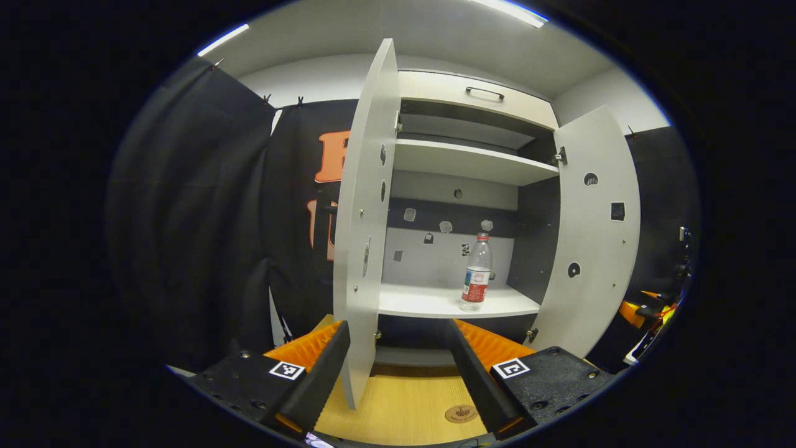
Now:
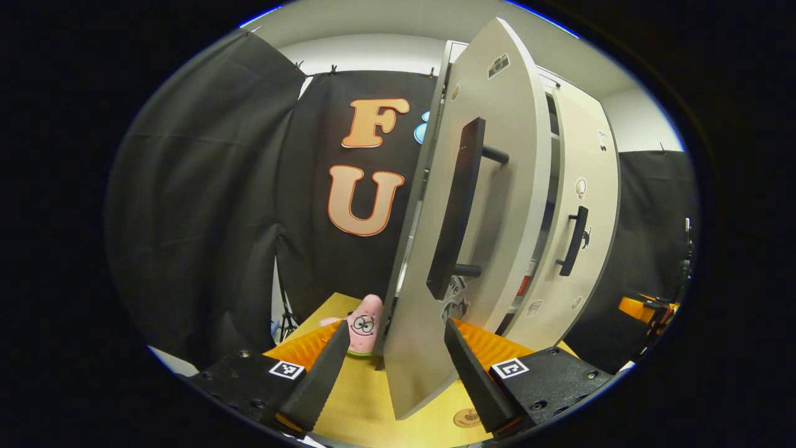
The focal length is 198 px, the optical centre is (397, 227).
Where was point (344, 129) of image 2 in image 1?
[315, 164]
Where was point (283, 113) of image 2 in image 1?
[258, 152]
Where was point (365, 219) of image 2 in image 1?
hidden
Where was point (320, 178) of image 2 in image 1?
[300, 213]
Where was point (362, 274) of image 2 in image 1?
hidden
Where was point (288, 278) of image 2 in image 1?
[284, 305]
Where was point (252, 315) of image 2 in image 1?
[256, 340]
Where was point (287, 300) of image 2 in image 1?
[285, 325]
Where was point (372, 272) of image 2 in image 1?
hidden
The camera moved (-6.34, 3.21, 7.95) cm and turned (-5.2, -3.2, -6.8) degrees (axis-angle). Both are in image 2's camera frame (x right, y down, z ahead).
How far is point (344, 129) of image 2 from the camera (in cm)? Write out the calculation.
In image 1: (315, 164)
Lens distortion: too large to triangulate
Depth by eye ≈ 76.6 cm
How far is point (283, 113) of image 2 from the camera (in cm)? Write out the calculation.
In image 1: (258, 152)
Lens distortion: too large to triangulate
Depth by eye ≈ 67.0 cm
